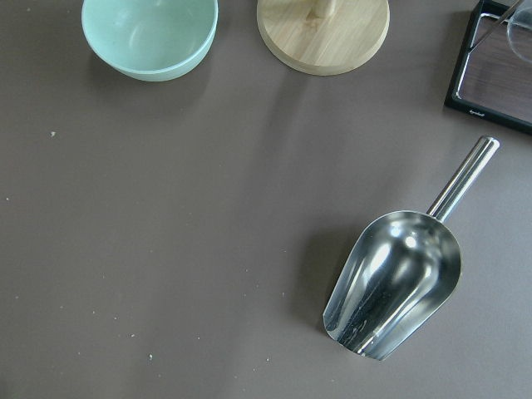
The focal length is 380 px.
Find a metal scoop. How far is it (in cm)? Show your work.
Position in the image: (400, 274)
Endpoints: (389, 213), (457, 281)
Size in pixels = √((457 - 389)² + (281 - 213)²) = 96 px
Physical size ≈ 8.6 cm
Distance = focal length · physical size / size in pixels = 380 · 8.6 / 96 = 34.0 cm
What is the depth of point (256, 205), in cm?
40.2
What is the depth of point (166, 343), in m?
0.375
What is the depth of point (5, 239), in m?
0.392
